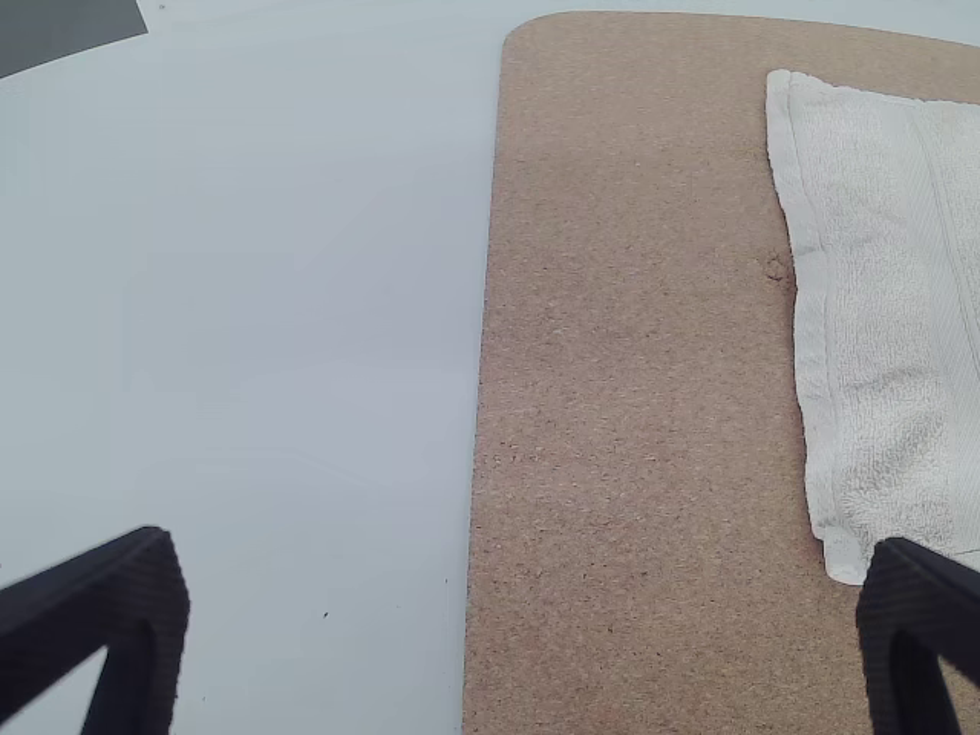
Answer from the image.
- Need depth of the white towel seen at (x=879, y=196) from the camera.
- 0.357 meters
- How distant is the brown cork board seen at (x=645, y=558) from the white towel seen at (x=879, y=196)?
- 0.207 meters
